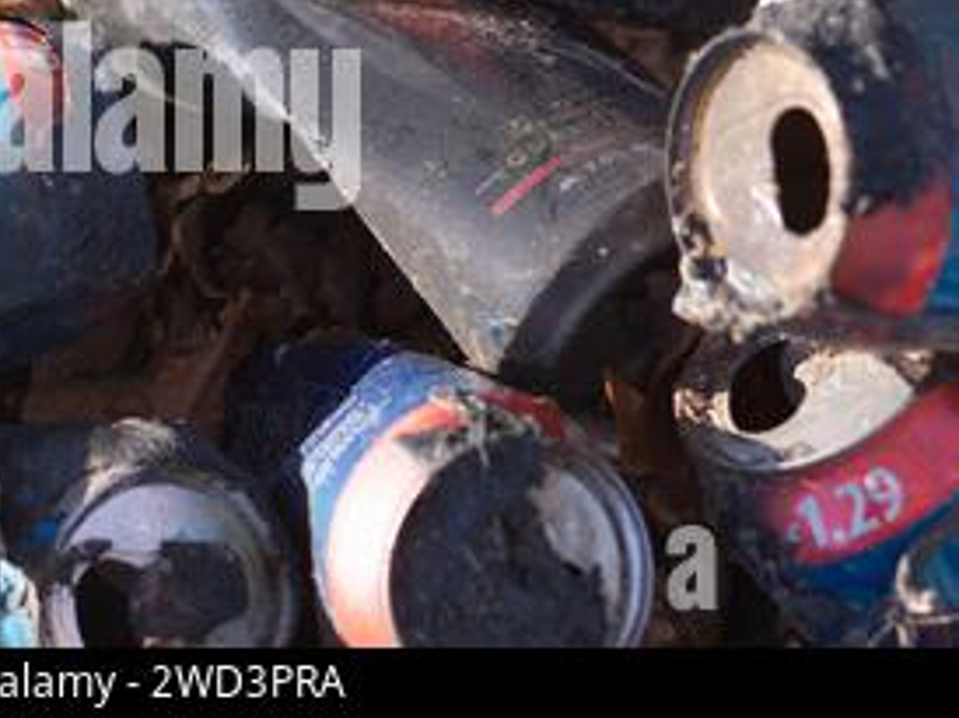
Operator: What's the depth to the discarded drink can seen at (390,85) in mm? No need to be exact.
Robot: 711
Operator: What's the depth to the blue can seen at (442,502) in mm? No need to be exact.
Robot: 632
Operator: The discarded drink can seen at (390,85) is how far from the blue can seen at (442,502) in mm? No need to be exact.
Robot: 115
